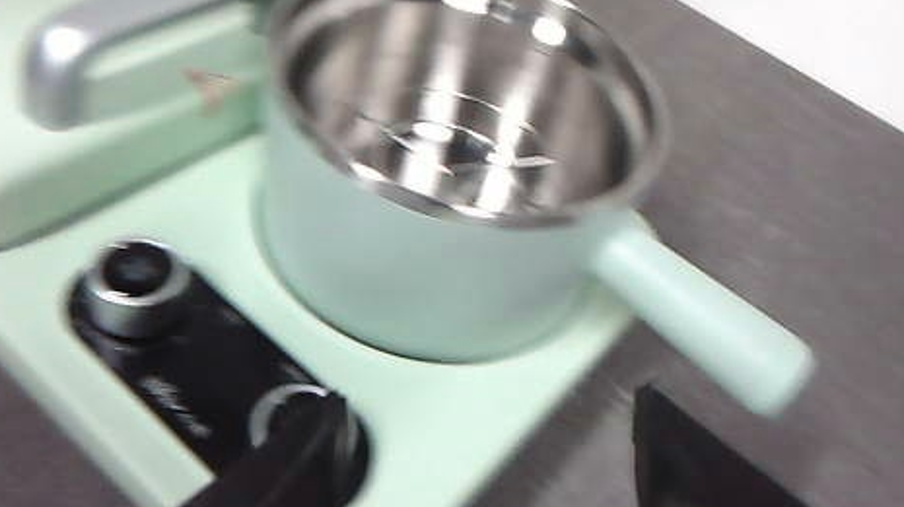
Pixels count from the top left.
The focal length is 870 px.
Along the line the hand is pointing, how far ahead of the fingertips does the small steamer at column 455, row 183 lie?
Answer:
25.6 cm
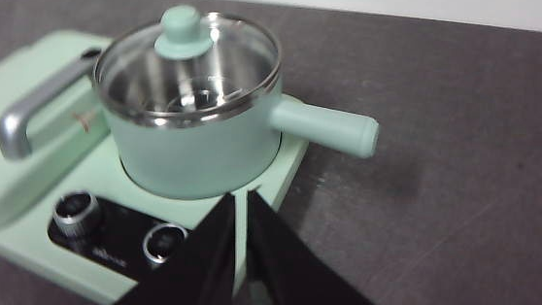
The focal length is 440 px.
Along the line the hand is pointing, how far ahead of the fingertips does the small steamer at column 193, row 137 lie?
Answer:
18.5 cm
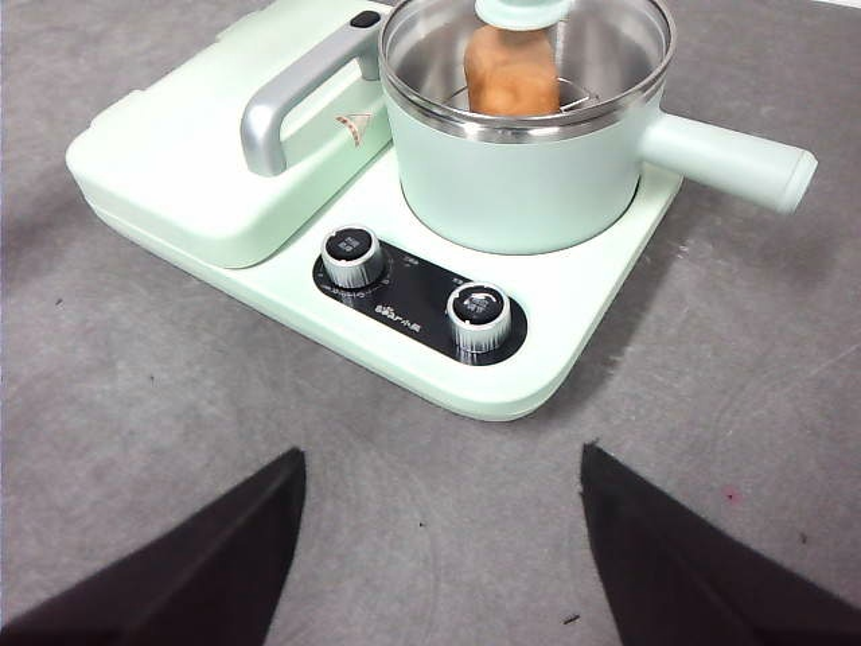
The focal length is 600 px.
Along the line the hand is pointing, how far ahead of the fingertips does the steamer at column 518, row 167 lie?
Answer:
20.6 cm
